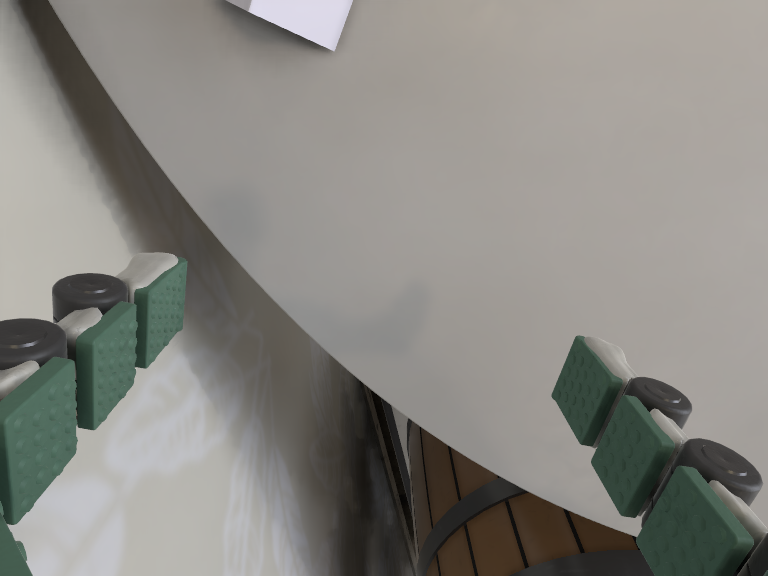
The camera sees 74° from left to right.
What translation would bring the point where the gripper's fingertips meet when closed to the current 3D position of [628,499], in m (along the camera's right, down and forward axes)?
(0.056, 0.035, -0.035)

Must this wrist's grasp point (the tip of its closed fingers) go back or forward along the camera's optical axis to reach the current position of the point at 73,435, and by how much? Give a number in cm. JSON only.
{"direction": "back", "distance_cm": 5.3}

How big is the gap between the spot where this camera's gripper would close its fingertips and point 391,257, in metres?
0.180

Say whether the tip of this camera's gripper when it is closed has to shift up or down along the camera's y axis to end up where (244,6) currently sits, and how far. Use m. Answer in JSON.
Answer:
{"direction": "up", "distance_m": 0.144}

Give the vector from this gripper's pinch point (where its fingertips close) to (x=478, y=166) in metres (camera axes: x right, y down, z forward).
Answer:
(0.057, -0.086, 0.154)

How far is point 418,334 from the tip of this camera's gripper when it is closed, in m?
0.202

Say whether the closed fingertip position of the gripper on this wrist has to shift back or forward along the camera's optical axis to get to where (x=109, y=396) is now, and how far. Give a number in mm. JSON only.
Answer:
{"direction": "back", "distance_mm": 40}

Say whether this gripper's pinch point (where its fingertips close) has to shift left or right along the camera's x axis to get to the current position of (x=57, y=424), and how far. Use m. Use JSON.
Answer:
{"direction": "left", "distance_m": 0.056}

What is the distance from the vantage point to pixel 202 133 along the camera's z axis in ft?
0.965

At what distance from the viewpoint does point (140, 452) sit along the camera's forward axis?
30.6cm

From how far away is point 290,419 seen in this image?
60.6 cm

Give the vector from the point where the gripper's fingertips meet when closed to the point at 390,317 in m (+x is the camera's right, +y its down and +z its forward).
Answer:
(0.005, 0.007, 0.194)

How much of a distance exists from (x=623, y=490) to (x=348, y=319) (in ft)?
0.793

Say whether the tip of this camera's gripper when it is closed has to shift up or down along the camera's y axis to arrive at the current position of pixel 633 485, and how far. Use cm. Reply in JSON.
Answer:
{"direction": "down", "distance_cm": 3.1}

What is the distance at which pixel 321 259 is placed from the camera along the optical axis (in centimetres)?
32.6

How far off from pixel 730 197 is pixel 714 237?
0.026 metres

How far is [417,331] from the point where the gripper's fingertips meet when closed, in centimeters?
20.1

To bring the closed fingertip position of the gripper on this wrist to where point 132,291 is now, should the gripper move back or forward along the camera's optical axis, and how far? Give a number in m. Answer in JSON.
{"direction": "back", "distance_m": 0.030}

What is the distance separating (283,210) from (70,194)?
11.9cm

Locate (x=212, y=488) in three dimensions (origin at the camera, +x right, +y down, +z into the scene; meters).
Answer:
(-0.130, 0.152, 0.385)
